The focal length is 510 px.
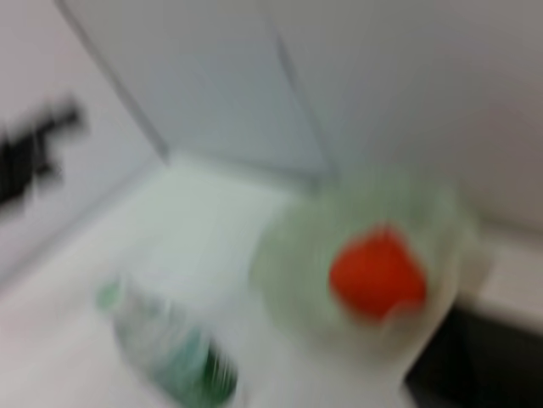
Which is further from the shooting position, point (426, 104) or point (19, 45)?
point (19, 45)

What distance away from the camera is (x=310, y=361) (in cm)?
48.4

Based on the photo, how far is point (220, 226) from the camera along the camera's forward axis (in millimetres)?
738

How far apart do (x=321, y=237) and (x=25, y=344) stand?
1.420 feet

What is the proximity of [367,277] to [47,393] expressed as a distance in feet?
1.33

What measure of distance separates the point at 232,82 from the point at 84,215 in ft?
1.33

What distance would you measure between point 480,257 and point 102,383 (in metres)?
0.42

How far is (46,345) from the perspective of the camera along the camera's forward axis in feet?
2.22

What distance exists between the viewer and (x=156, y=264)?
72.4 cm

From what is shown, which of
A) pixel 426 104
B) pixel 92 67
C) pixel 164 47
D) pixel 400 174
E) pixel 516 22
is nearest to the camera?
pixel 516 22

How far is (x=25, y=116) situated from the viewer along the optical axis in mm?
776

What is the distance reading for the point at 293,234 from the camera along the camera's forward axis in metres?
0.59

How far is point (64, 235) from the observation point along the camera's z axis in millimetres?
861

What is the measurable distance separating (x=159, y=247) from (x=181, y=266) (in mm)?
76

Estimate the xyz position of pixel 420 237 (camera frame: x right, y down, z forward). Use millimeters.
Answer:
(143, 32, 513)

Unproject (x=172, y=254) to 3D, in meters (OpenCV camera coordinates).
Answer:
(-0.148, 0.070, 0.727)

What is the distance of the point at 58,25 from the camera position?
78.7 centimetres

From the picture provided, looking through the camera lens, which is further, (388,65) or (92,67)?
(92,67)

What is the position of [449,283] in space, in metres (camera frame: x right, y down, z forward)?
(0.153, 0.069, 0.459)

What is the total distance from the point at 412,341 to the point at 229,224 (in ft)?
1.15

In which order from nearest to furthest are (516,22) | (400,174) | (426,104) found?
(516,22) → (426,104) → (400,174)

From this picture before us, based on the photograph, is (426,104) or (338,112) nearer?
(426,104)

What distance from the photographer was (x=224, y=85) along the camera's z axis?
25.19 inches
